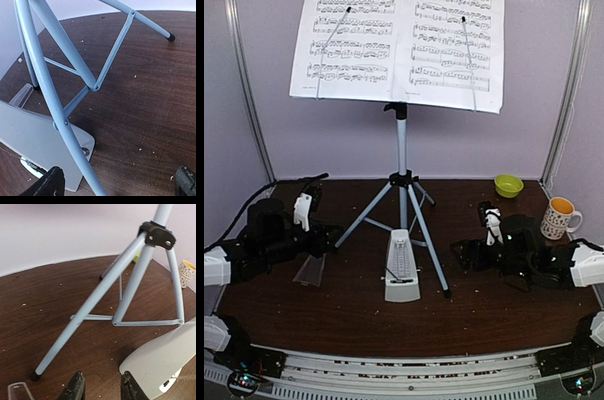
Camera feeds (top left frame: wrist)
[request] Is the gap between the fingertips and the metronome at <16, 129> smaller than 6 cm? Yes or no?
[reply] no
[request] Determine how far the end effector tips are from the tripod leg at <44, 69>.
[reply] The tripod leg at <44, 69> is 110 mm away.
